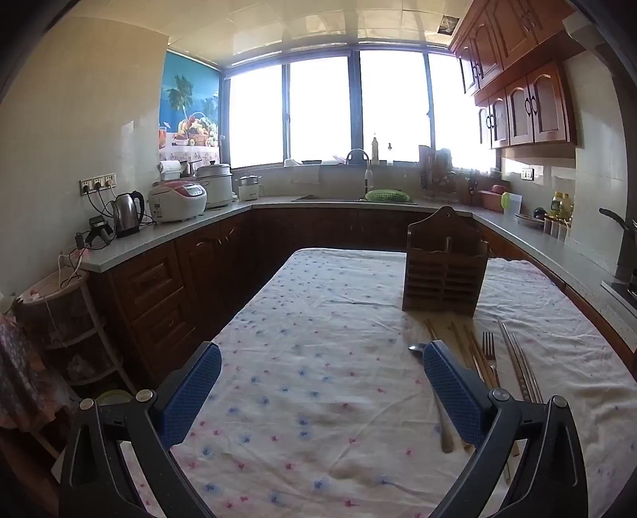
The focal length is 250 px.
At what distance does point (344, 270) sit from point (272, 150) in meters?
1.960

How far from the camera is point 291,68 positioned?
68.01 inches

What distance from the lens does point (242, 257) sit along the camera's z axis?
4.988 ft

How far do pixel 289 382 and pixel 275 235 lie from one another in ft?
4.589

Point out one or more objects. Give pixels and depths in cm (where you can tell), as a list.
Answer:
- spoon (418,350)
- fork (490,351): 29.6 cm
- green basket (387,195): 144.3 cm
- kettle (127,213): 93.6 cm

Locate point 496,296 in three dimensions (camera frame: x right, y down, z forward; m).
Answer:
(0.384, 0.052, 0.441)

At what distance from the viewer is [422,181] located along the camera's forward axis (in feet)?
5.195

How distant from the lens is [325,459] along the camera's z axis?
0.182 m

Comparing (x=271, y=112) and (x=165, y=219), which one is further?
(x=271, y=112)

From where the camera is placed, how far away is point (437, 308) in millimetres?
405

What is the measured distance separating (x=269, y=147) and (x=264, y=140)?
3.85 inches

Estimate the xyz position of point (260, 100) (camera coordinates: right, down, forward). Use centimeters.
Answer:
(-60.2, -168.0, 190.4)

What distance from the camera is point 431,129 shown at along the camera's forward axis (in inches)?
66.53

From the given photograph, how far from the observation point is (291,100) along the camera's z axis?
73.60 inches

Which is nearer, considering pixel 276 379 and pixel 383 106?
pixel 276 379

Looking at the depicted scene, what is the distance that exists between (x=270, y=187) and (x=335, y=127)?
2.607ft

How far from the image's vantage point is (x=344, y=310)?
0.432m

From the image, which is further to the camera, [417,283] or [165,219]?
[165,219]
